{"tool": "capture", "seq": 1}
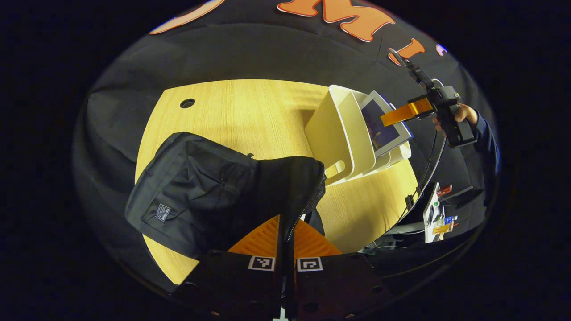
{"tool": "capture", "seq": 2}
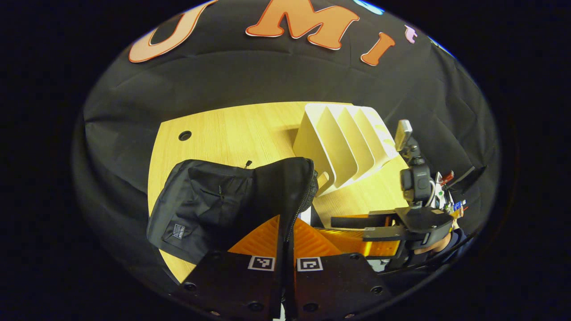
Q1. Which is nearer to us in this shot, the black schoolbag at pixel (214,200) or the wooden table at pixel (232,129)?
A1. The black schoolbag

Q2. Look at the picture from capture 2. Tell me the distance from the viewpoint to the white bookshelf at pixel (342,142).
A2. About 370 mm

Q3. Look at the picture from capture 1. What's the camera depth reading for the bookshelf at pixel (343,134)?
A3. About 276 mm

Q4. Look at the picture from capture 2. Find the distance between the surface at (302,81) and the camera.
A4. About 550 mm

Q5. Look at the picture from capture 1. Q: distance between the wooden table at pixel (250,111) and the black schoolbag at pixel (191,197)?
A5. About 334 mm

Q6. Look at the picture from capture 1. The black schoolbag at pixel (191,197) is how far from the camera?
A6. About 251 mm

